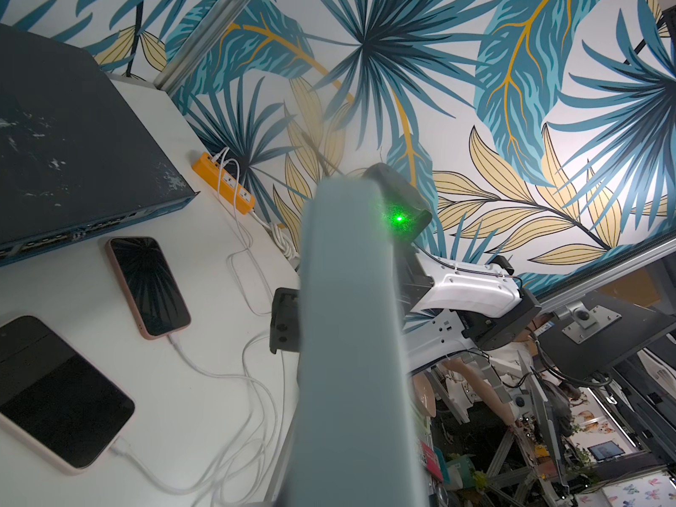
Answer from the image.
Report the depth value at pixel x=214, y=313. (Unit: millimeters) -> ~500 millimetres.
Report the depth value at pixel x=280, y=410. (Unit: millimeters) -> ~515 millimetres.
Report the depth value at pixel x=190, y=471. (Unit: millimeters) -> ~348 millimetres.
